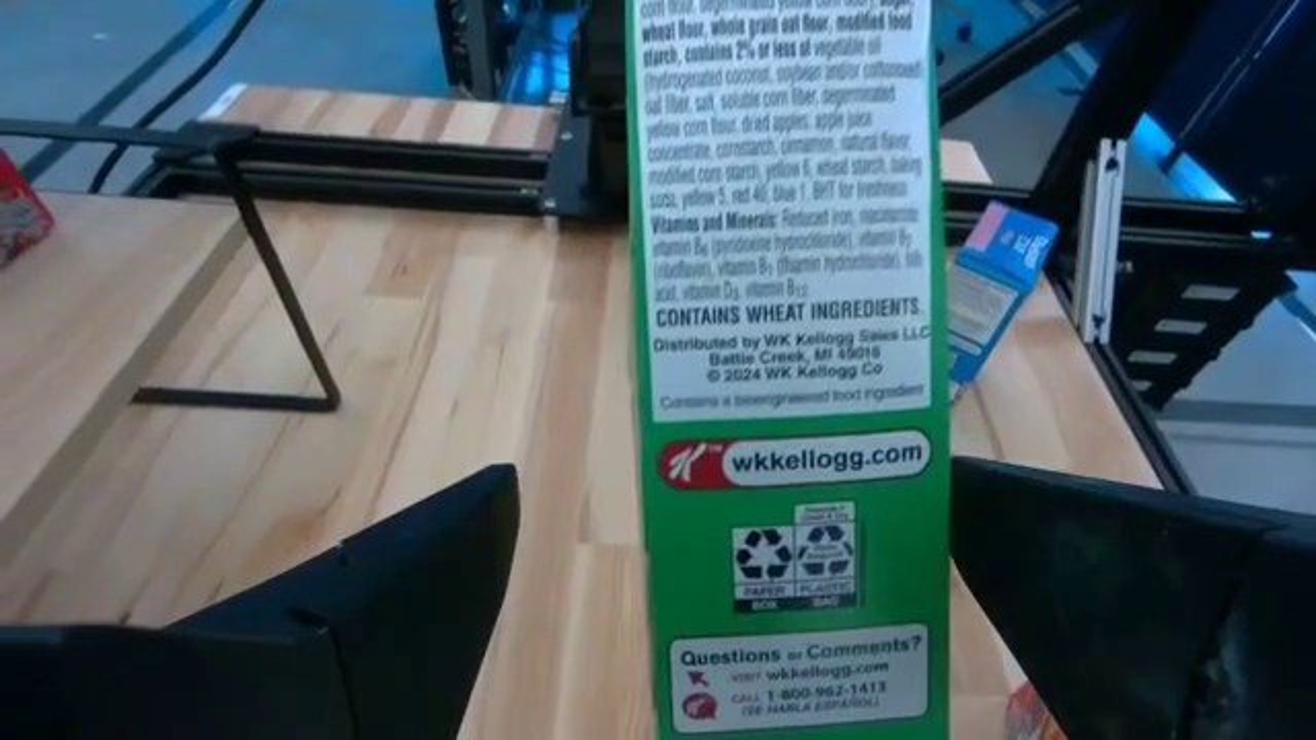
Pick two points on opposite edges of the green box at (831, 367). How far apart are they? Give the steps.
True size ≈ 4.2 cm
Opposite edges: (637, 374), (947, 364)
Size in the image = √((947 - 637)² + (374 - 364)²) = 310 px
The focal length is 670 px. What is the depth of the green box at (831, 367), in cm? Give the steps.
Depth = focal length · true size / size in the image = 670 · 4.2 / 310 = 9.1 cm
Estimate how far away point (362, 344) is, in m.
0.454
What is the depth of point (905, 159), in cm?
8.7
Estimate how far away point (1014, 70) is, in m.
0.479
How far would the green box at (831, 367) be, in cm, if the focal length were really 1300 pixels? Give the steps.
Depth = focal length · true size / size in the image = 1300 · 4.2 / 310 = 17.6 cm
